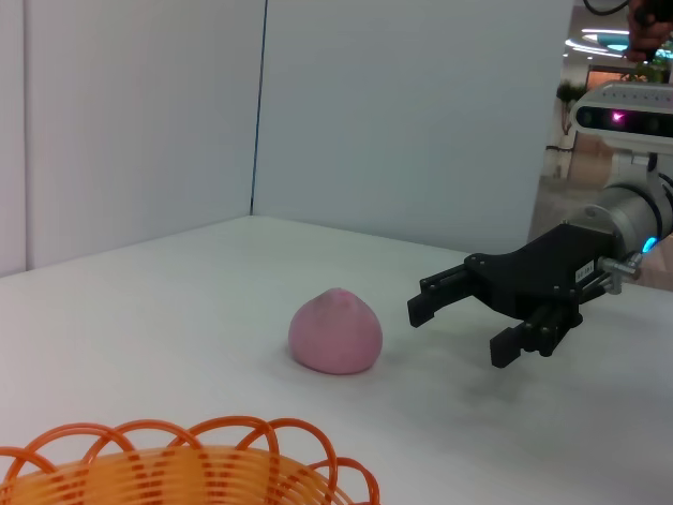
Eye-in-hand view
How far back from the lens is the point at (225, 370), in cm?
41.3 cm

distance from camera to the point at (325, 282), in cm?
61.8 cm

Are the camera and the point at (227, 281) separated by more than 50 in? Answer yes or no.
no

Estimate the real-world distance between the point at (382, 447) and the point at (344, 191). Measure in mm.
537 mm

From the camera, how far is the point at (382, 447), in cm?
34.2 cm

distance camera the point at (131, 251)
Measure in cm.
65.9 cm

